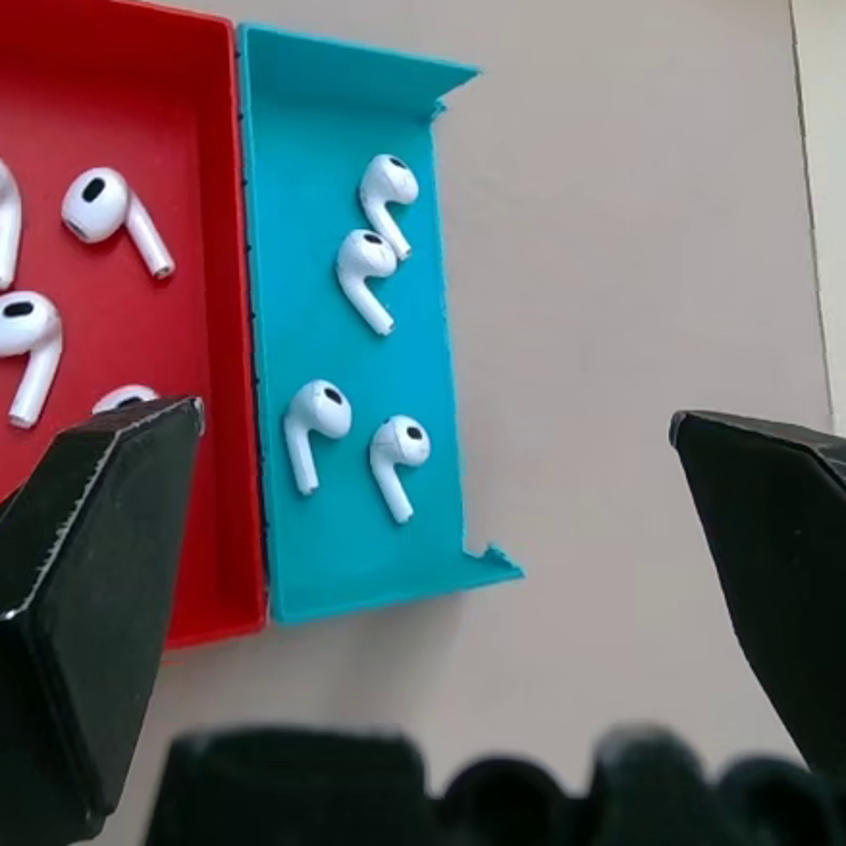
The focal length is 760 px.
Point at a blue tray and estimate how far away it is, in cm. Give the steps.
Position in the image: (343, 328)
Endpoints: (360, 45), (397, 602)
Apparent size = sqrt((397 - 360)^2 + (602 - 45)^2) = 558 px
Actual size: about 15.0 cm
Depth = focal length * actual size / apparent size = 760 * 15.0 / 558 = 20.4 cm
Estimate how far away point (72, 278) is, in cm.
19.0
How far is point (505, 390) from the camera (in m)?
0.252
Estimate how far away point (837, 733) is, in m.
0.074
